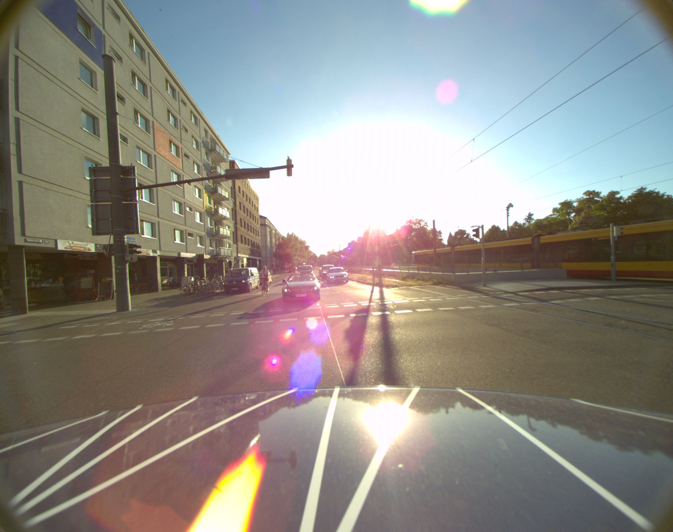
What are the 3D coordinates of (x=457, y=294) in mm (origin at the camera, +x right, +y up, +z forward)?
(5844, -1276, 11533)

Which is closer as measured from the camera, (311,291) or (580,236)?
(311,291)

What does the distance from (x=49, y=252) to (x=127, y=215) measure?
6019mm

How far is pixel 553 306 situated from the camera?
7.85 meters

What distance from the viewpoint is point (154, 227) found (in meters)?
19.4

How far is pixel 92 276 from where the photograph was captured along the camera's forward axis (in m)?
17.1

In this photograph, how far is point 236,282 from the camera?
1755cm

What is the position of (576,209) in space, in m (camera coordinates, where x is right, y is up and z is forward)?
(63.22, 15.59, 62.54)

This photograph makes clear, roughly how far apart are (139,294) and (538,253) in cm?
3204

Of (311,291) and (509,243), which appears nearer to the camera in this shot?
(311,291)

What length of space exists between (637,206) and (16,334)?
8911cm

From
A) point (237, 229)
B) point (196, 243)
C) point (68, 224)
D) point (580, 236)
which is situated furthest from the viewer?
point (237, 229)

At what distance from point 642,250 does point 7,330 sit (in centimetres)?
2952

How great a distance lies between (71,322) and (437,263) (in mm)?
33176

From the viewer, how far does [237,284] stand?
691 inches

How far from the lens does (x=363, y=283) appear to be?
63.5 feet

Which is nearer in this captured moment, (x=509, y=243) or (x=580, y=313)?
(x=580, y=313)

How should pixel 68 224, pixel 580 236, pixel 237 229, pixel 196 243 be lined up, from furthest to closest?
pixel 237 229, pixel 196 243, pixel 580 236, pixel 68 224

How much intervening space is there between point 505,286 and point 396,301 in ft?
22.2

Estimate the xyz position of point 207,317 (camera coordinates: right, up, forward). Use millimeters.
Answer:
(-5092, -1887, 9203)

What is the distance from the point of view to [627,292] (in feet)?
33.0

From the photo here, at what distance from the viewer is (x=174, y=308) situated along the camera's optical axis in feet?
40.6

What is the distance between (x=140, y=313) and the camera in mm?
11003
